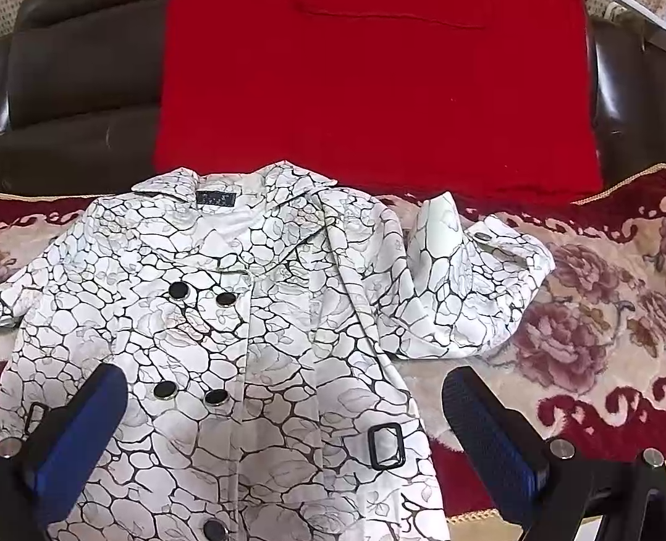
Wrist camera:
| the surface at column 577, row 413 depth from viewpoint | 33 cm |
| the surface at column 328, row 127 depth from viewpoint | 61 cm |
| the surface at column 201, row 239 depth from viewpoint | 47 cm |
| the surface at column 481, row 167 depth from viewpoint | 62 cm |
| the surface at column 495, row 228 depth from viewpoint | 52 cm |
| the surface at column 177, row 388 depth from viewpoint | 33 cm |
